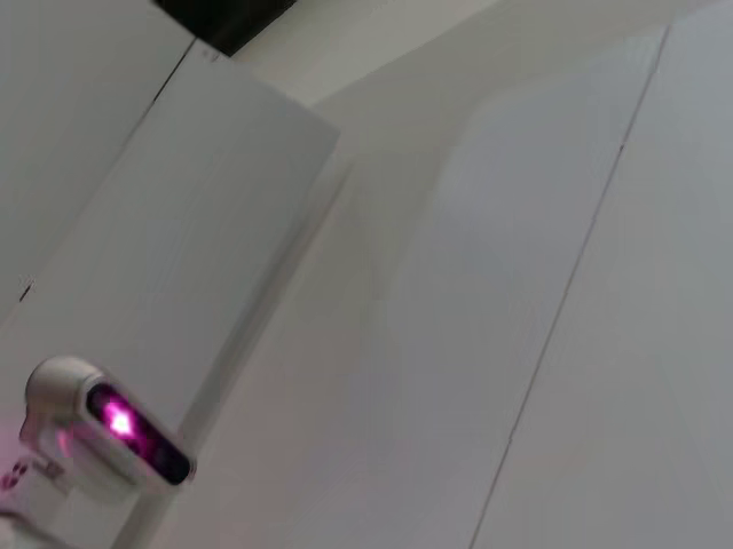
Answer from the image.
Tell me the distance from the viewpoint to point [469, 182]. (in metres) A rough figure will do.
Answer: 0.83 metres.
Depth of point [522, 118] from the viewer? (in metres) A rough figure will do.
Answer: 0.81 metres.
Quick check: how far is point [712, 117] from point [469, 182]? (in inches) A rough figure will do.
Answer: 11 inches.
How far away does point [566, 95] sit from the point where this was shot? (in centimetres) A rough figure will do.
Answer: 78 centimetres.
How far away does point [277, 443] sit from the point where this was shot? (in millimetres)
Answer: 848 millimetres.
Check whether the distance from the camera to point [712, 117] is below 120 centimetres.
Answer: Yes.
